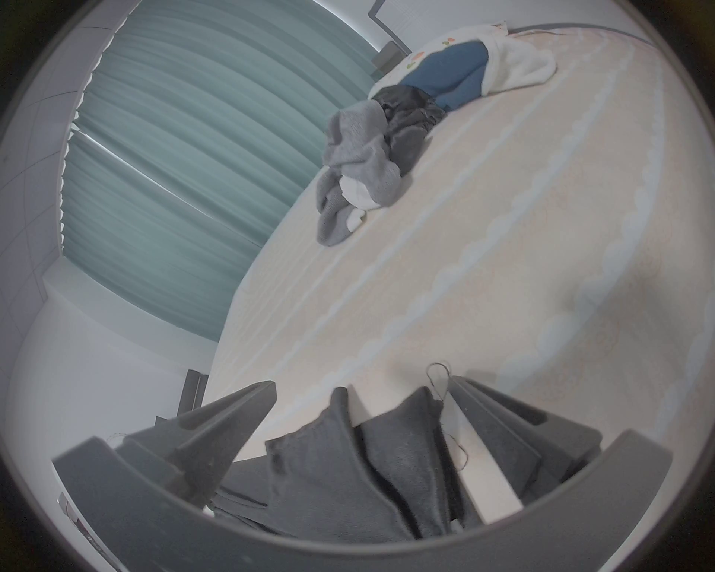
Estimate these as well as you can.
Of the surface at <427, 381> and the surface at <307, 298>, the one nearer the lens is the surface at <427, 381>.
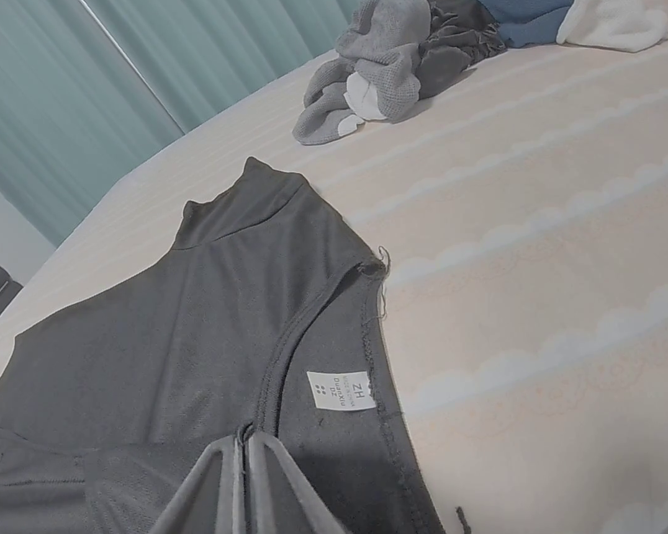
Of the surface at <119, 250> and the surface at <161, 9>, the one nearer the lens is the surface at <119, 250>.
